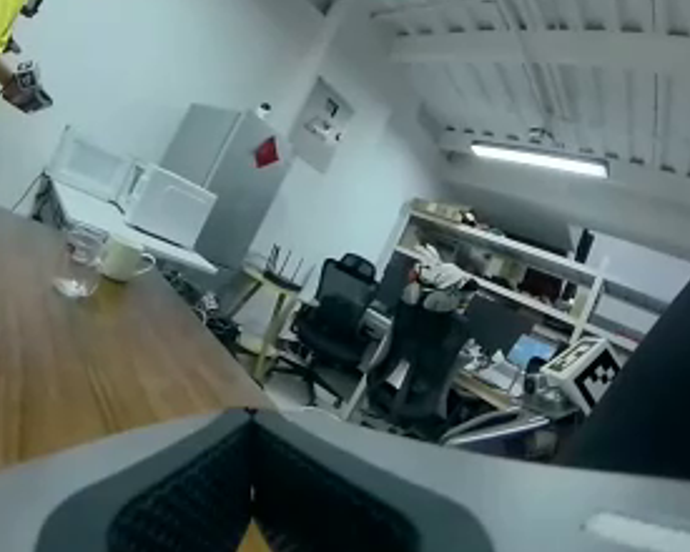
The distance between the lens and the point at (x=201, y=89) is 2.1 metres.
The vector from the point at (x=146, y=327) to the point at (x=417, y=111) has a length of 3.7 metres.
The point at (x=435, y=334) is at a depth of 2.2 metres.
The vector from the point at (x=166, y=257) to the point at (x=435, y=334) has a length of 1.5 metres.
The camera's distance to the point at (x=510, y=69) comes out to 2.7 metres.
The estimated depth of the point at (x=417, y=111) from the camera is 3.7 metres.
